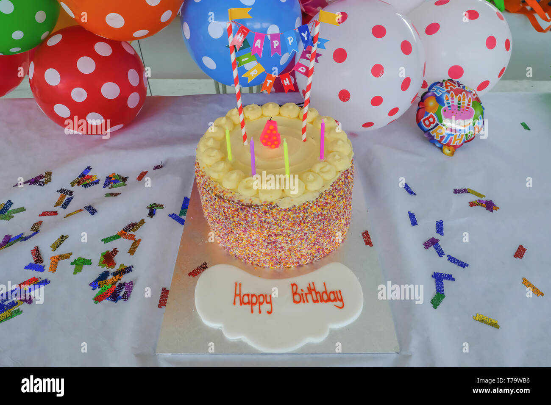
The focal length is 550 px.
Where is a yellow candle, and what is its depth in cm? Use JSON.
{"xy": [286, 157], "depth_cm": 66.9}
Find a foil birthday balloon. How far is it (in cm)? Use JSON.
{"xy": [450, 115], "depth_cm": 89.6}
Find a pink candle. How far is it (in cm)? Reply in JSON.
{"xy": [253, 158], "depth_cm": 67.8}
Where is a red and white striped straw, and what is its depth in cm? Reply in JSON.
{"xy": [236, 82], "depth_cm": 68.8}
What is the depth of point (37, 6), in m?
0.776
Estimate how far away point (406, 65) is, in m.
0.825
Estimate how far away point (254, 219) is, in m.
0.681
